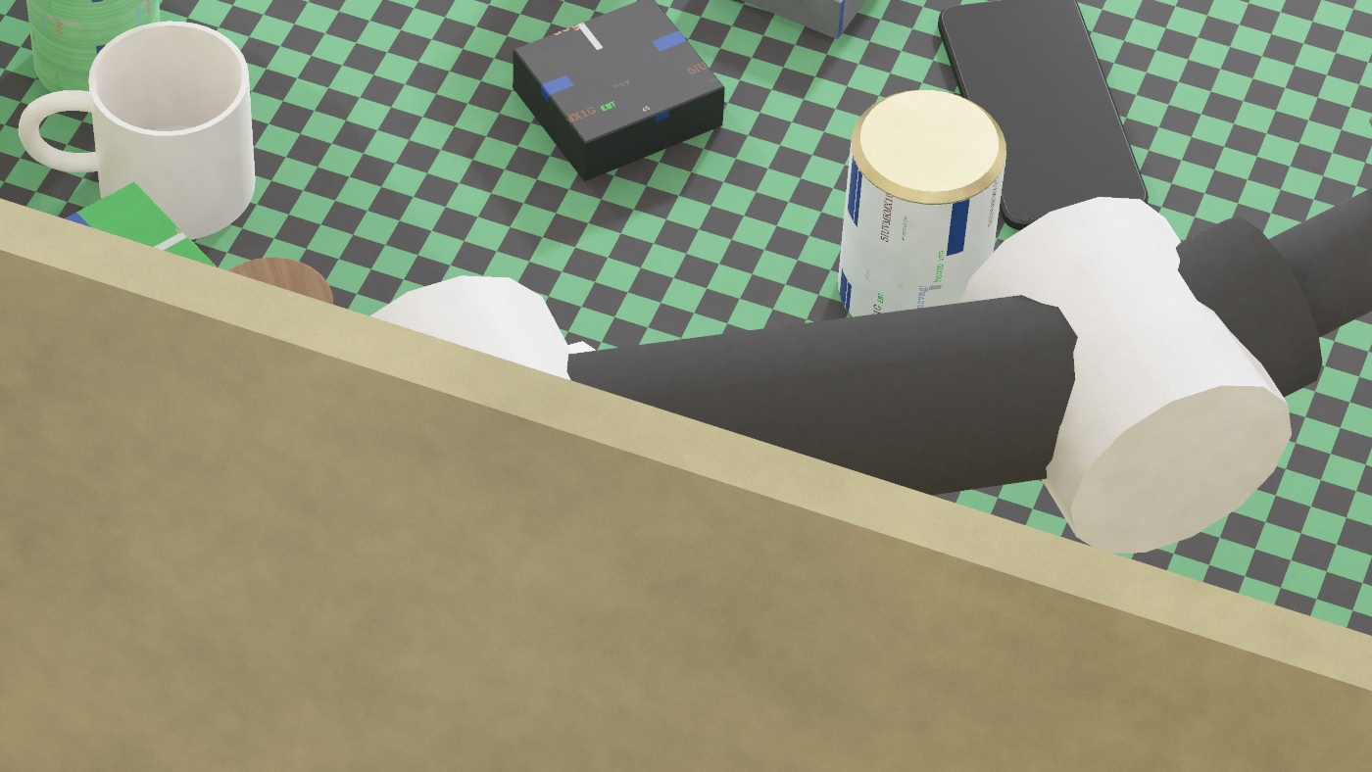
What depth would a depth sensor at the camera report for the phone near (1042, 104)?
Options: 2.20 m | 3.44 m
2.20 m
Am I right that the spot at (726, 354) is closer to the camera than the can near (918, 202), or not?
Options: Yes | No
Yes
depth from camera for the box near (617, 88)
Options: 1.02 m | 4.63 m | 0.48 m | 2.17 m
2.17 m
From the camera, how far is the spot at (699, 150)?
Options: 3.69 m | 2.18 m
2.18 m
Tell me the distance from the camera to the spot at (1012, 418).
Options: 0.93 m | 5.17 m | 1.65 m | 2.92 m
1.65 m
